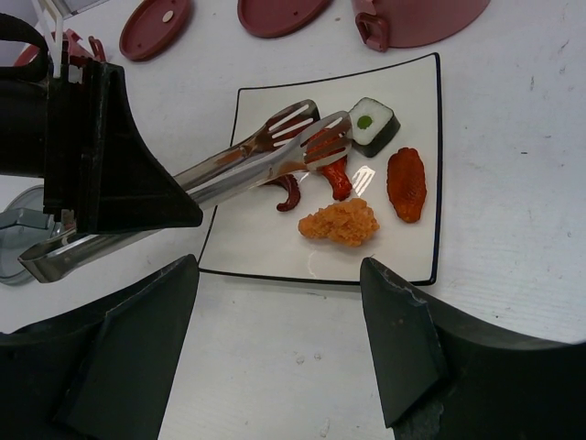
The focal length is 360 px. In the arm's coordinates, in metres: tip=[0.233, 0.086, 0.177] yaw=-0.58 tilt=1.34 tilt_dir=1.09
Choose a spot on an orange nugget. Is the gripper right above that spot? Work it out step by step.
Orange nugget: pixel (341, 222)
Going straight down, the gripper lands at: (364, 326)
Gap right in the picture: about -0.002 m
Gap up in the picture: about 0.073 m
Picture right, in the arm's axes = (cos(yaw), sin(yaw)) = (cos(-0.58), sin(-0.58)) = (0.836, -0.548)
Picture up, in the arm's axes = (-sin(yaw), cos(yaw)) = (0.548, 0.836)
Move = gap right * picture right + gap up * picture up = -0.002 * (0.836, -0.548) + 0.073 * (0.548, 0.836) = (0.038, 0.062) m
New position = tip + move = (0.233, 0.086) + (0.038, 0.062) = (0.271, 0.148) m
Distance to move = sqrt(0.038^2 + 0.062^2) = 0.073 m
Lined up (within 0.02 m)? 0.073 >= 0.02, so no
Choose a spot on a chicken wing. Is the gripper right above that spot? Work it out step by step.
Chicken wing: pixel (406, 183)
Going straight down, the gripper lands at: (364, 326)
Gap right in the picture: about 0.049 m
Gap up in the picture: about 0.105 m
Picture right, in the arm's axes = (cos(yaw), sin(yaw)) = (cos(-0.58), sin(-0.58)) = (0.836, -0.548)
Picture up, in the arm's axes = (-sin(yaw), cos(yaw)) = (0.548, 0.836)
Move = gap right * picture right + gap up * picture up = 0.049 * (0.836, -0.548) + 0.105 * (0.548, 0.836) = (0.099, 0.061) m
New position = tip + move = (0.233, 0.086) + (0.099, 0.061) = (0.332, 0.147) m
Distance to move = sqrt(0.099^2 + 0.061^2) = 0.116 m
Lined up (within 0.02 m)? 0.116 >= 0.02, so no
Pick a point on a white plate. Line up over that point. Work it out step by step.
White plate: pixel (265, 247)
Going straight down, the gripper lands at: (364, 326)
Gap right in the picture: about -0.084 m
Gap up in the picture: about 0.074 m
Picture right, in the arm's axes = (cos(yaw), sin(yaw)) = (cos(-0.58), sin(-0.58)) = (0.836, -0.548)
Picture up, in the arm's axes = (-sin(yaw), cos(yaw)) = (0.548, 0.836)
Move = gap right * picture right + gap up * picture up = -0.084 * (0.836, -0.548) + 0.074 * (0.548, 0.836) = (-0.030, 0.108) m
New position = tip + move = (0.233, 0.086) + (-0.030, 0.108) = (0.203, 0.194) m
Distance to move = sqrt((-0.030)^2 + 0.108^2) = 0.112 m
Lined up to begin with (within 0.02 m)? 0.112 >= 0.02, so no
